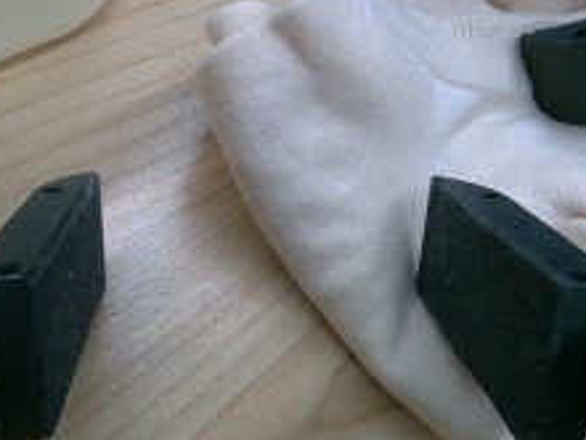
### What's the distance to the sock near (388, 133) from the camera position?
9.8 cm

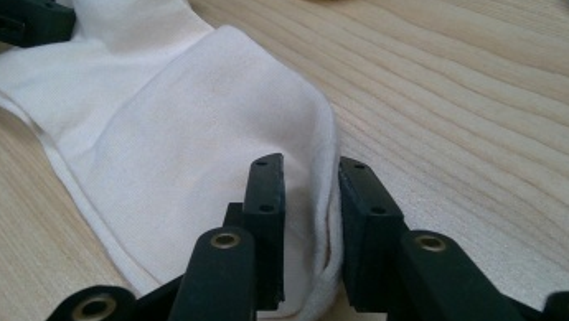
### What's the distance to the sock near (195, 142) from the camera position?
11.1 cm

